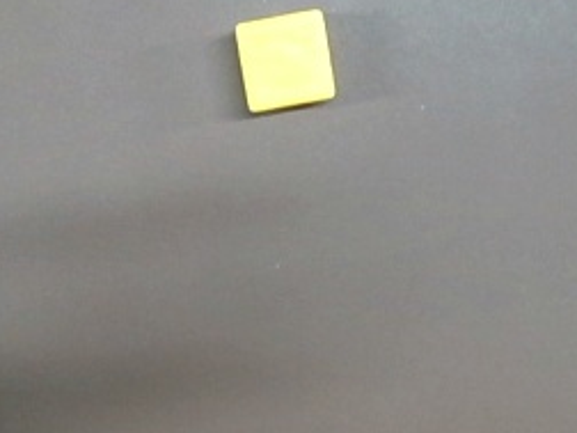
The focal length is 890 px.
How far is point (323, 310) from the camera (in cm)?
58.2
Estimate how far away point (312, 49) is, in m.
0.51
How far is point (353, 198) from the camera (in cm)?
56.4
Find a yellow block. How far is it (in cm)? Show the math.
Position in the image: (282, 51)
Edges: (241, 69), (329, 53)
Size in pixels = sqrt((329 - 241)^2 + (69 - 53)^2) = 89 px
Actual size: about 5.1 cm
Depth = focal length * actual size / size in pixels = 890 * 5.1 / 89 = 51.0 cm
